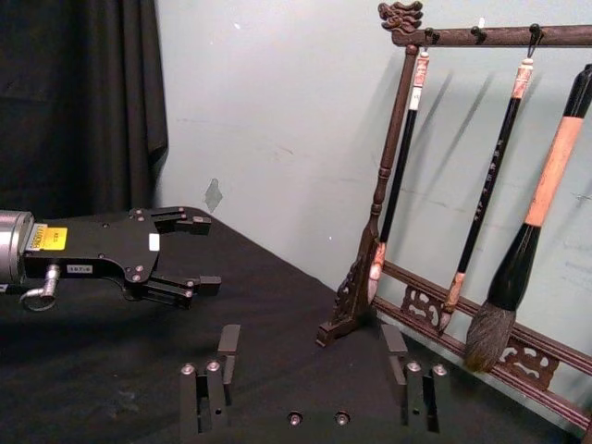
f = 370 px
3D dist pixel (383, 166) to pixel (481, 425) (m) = 0.265
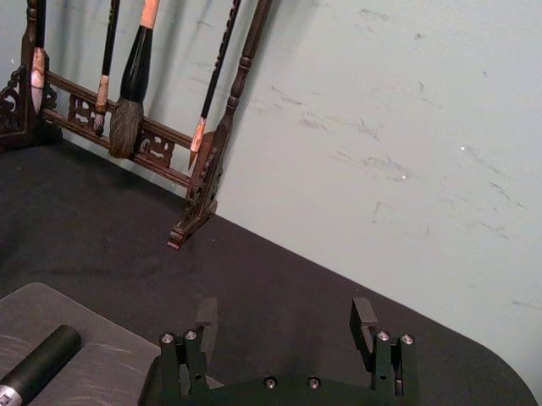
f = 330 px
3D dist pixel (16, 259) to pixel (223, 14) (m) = 0.314
